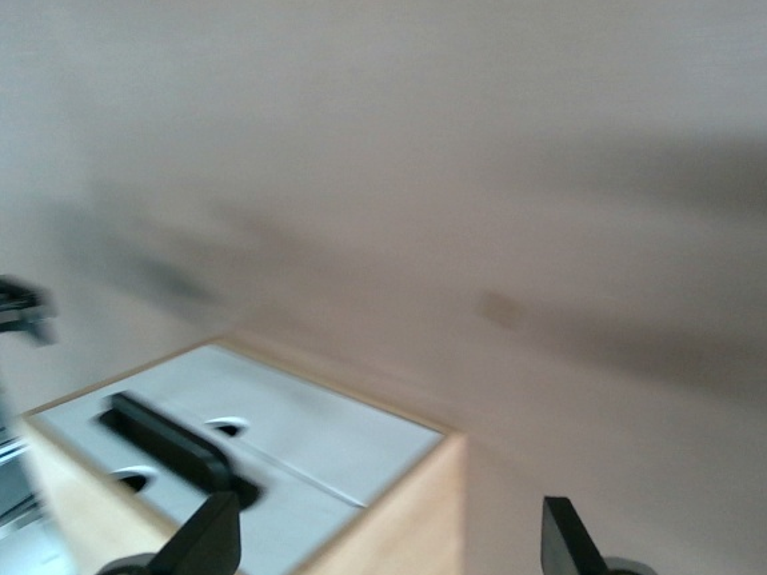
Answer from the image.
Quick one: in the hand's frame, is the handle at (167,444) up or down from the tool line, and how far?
2.4 inches down
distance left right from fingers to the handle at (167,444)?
7.3 inches to the left
